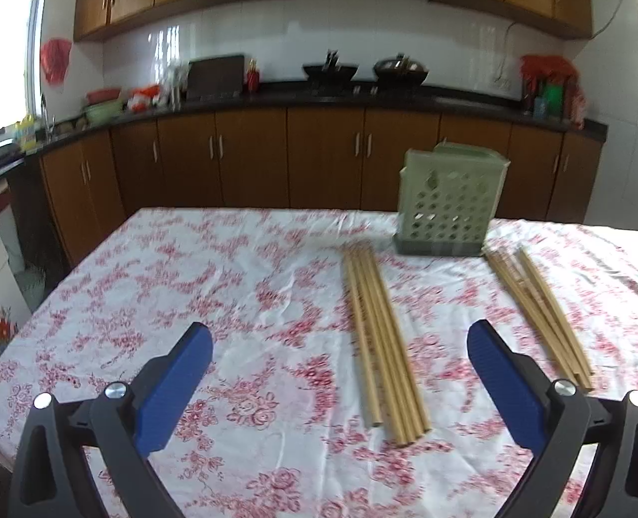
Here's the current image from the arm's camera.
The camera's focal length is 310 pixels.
which one is more distant pixel (415,63) or the green perforated utensil holder located at (449,204)
Tell me briefly. Answer: Pixel (415,63) sits farther back.
For this image, is pixel (572,136) less than 80cm away from the camera? True or false? Answer: False.
Order pixel (274,94) and pixel (569,296) by distance to the camera: which is closest? Tell me briefly. Answer: Pixel (569,296) is in front.
I'd like the distance from the camera to pixel (170,277). Tell me briefly. Answer: Close to 36.6cm.
Let me know the depth of pixel (142,98). Tell me briefly. Answer: It's roughly 172.9cm from the lens.
Does pixel (540,225) fall at a range of less than 25cm from the camera? True or false? Answer: False.
Next, the distance between the green perforated utensil holder located at (449,204) and pixel (170,277). Tell me briefly. Answer: Estimated: 37.0cm.
